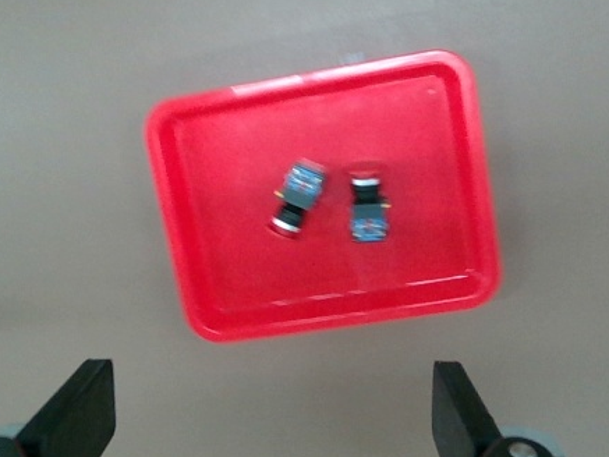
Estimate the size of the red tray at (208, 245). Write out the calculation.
True size ≈ 33.0 cm
Edges: (164, 224), (487, 174)
Apparent size = √((487 − 164)² + (224 − 174)²) = 327 px
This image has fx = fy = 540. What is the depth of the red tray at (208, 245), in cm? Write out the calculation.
Distance = focal length × true size ÷ apparent size = 540 × 33.0 ÷ 327 = 54.5 cm
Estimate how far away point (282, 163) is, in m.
0.568
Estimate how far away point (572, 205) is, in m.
0.553
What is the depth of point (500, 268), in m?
0.569
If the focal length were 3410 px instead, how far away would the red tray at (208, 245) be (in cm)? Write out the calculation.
Distance = focal length × true size ÷ apparent size = 3410 × 33.0 ÷ 327 = 344.1 cm
